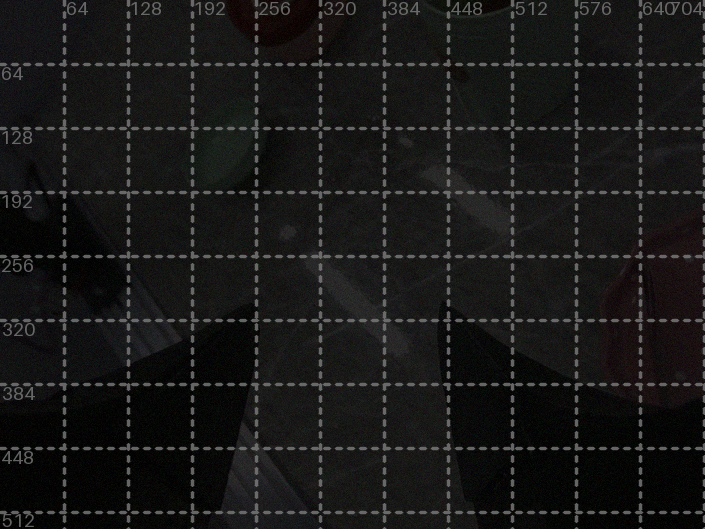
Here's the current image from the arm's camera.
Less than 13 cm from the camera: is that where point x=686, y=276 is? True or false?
false

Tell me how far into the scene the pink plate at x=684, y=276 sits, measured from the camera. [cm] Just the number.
31.1

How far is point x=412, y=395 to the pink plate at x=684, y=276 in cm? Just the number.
23.3

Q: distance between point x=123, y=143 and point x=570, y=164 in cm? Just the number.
56.1

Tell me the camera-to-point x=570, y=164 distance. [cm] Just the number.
36.0

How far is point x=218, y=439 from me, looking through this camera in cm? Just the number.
11.1

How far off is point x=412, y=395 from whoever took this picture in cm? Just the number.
39.3

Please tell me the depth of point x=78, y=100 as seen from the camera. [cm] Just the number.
64.8

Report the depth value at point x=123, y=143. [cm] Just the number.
59.4

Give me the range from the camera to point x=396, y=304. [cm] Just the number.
40.8

